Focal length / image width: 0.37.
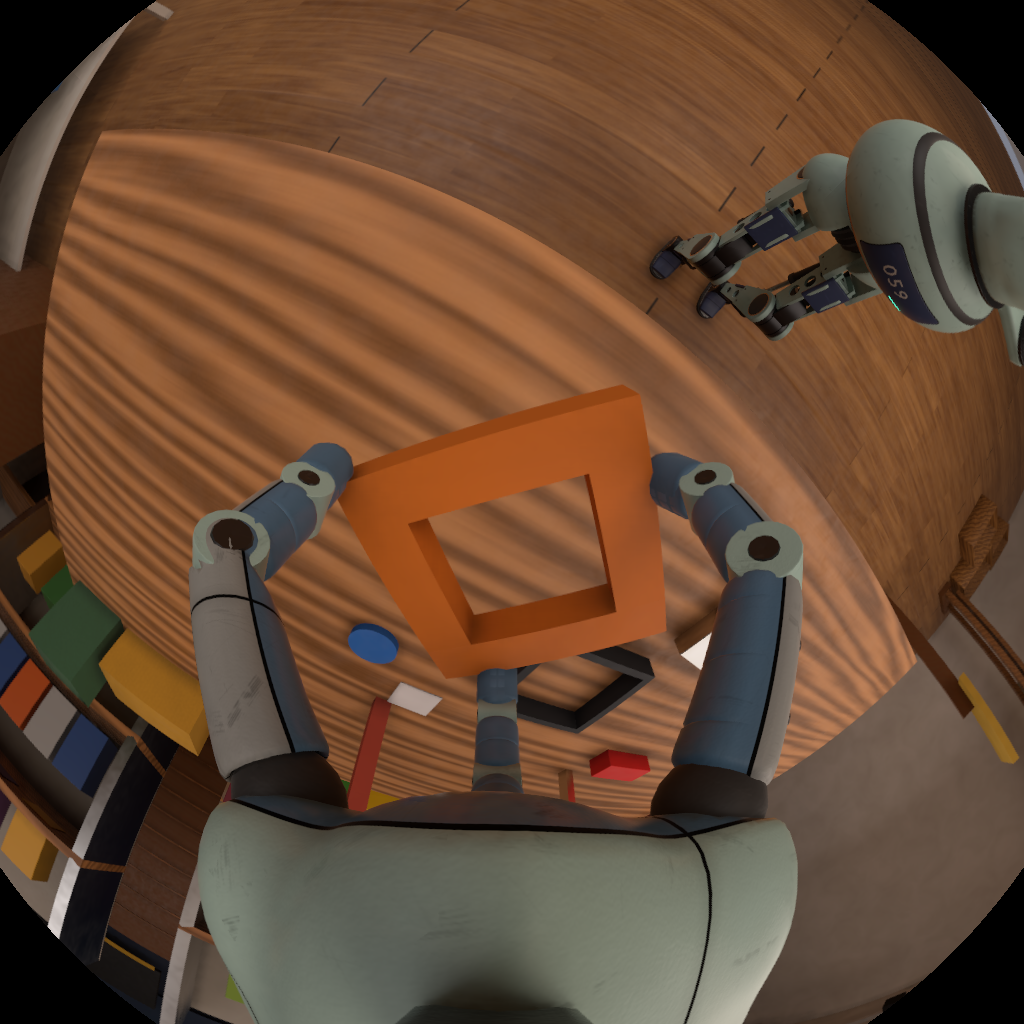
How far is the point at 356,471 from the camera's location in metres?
0.120

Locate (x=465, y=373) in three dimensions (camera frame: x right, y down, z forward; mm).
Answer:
(-41, -121, 313)

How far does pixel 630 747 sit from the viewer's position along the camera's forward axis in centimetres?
63.0

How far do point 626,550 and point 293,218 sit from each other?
0.391 metres

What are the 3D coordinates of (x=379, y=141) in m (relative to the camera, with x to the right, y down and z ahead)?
(-0.419, -1.171, 0.718)

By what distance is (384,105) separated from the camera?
0.642m

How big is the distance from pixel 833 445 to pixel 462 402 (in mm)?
1679

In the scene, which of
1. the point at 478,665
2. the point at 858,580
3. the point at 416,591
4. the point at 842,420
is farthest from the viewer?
the point at 842,420

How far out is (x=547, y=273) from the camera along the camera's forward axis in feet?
0.888

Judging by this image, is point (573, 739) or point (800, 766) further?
point (800, 766)

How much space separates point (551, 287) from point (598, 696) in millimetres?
544

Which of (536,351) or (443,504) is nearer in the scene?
(443,504)

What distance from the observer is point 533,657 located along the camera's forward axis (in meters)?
0.151

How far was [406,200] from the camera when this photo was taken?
235 mm

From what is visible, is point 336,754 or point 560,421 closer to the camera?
point 560,421

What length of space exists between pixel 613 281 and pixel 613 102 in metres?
0.683

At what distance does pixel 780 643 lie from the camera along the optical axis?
49 millimetres

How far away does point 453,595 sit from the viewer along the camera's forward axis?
0.144 m

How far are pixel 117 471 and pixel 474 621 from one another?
0.629m

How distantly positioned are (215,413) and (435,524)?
0.947 feet

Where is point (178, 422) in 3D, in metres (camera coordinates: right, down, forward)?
(-0.405, -0.109, 0.320)

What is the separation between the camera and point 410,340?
0.976ft

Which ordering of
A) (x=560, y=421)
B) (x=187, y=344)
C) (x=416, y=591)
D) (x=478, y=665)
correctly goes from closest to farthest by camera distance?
(x=560, y=421) < (x=416, y=591) < (x=478, y=665) < (x=187, y=344)
